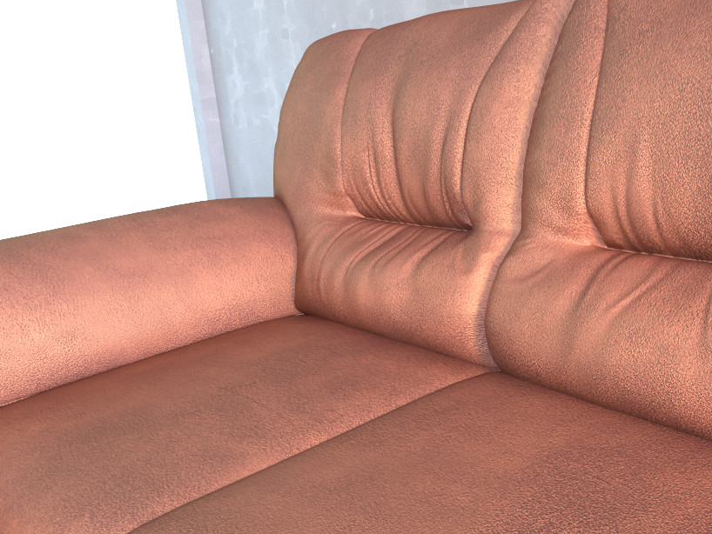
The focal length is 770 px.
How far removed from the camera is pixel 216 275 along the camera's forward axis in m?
1.43

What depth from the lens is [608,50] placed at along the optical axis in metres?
0.98

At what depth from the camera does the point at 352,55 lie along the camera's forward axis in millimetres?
1467

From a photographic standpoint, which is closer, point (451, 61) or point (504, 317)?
point (504, 317)

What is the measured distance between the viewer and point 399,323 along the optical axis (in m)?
1.18

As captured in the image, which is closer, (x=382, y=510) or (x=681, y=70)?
(x=382, y=510)

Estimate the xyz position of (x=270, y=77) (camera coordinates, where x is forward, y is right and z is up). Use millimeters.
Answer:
(3477, -388, 858)

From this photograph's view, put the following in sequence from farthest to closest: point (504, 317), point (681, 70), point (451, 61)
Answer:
point (451, 61)
point (504, 317)
point (681, 70)

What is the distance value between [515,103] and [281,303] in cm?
62

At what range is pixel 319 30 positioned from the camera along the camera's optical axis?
310 centimetres

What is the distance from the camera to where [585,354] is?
0.90 m

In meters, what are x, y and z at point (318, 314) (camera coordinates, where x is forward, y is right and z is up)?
(1.41, -0.07, -0.09)

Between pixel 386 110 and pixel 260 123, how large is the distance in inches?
95.0

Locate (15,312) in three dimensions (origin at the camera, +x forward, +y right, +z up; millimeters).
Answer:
(1234, -539, -72)

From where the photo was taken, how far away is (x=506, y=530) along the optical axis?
2.28 feet

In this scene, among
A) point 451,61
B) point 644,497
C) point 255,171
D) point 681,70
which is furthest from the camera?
point 255,171

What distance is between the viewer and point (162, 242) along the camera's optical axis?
4.68ft

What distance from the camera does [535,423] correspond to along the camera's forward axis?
887 mm

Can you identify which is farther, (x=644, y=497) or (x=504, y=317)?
(x=504, y=317)

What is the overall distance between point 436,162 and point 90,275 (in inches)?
24.3

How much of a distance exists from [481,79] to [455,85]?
45mm

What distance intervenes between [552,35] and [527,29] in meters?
0.04

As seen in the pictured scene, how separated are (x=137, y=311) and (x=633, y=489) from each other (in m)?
0.89
